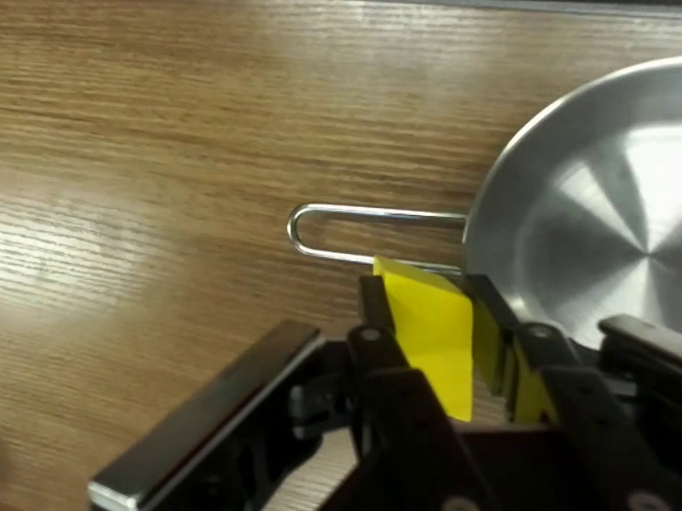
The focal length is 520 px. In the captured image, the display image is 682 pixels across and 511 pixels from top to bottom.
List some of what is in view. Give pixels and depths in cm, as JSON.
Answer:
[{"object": "table", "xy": [60, 241], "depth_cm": 26.4}, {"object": "pan", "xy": [643, 233], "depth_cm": 19.7}, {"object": "block", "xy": [429, 323], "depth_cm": 16.1}]

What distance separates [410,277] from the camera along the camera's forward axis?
0.164 meters

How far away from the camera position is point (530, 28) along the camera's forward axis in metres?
0.196

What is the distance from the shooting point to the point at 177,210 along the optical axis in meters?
0.244

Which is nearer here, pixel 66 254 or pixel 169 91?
pixel 169 91

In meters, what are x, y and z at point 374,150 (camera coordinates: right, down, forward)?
(0.014, -0.044, 0.218)

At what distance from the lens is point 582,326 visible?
0.206m

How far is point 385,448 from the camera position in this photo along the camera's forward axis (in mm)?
85

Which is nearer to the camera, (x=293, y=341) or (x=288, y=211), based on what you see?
(x=293, y=341)

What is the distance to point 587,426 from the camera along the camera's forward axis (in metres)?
0.088

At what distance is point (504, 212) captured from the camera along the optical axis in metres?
0.199

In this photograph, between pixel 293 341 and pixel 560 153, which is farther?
pixel 560 153

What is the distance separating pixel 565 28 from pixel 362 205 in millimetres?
101

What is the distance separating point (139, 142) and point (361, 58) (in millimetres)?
110

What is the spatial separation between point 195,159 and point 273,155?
0.038 metres

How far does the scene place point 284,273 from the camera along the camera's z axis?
23.8 centimetres

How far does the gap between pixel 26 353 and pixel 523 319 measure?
10.07 inches

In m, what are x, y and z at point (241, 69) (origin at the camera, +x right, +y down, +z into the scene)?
(-0.043, -0.081, 0.225)
